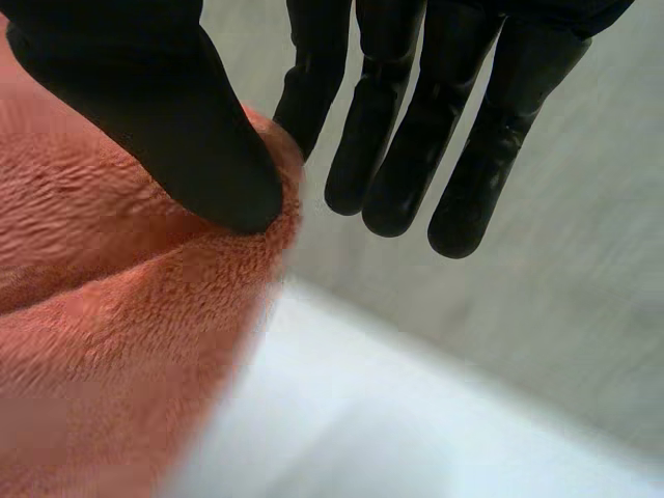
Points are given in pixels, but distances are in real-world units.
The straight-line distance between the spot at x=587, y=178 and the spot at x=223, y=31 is 610 millimeters.
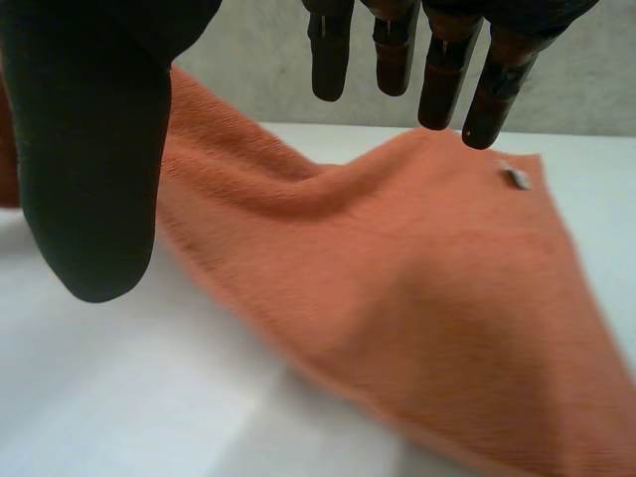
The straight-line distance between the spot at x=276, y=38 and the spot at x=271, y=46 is 18 millimeters.
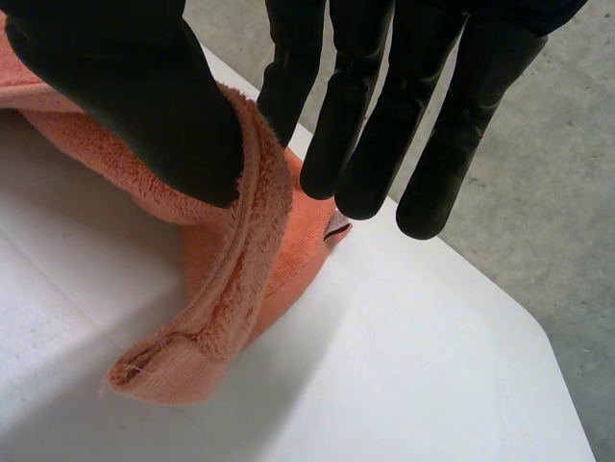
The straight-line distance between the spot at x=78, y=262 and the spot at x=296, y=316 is 141 millimeters.
